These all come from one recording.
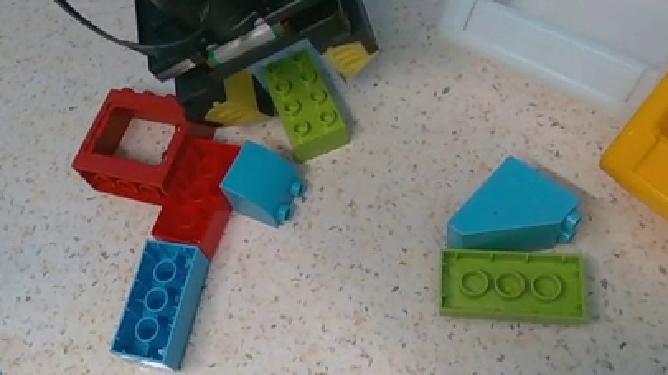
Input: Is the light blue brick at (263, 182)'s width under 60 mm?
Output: yes
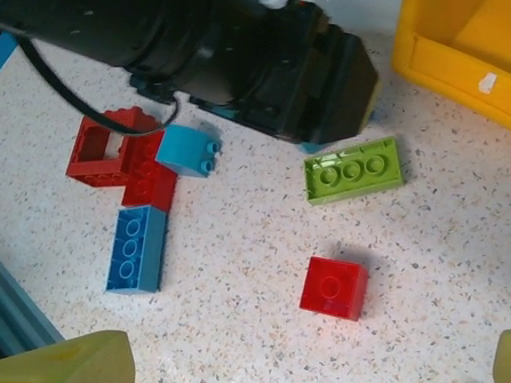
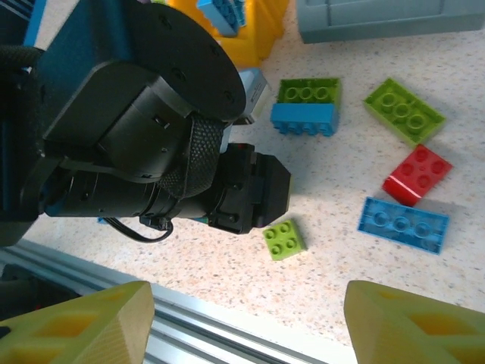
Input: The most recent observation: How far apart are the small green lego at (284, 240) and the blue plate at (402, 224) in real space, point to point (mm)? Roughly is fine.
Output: Close to 105 mm.
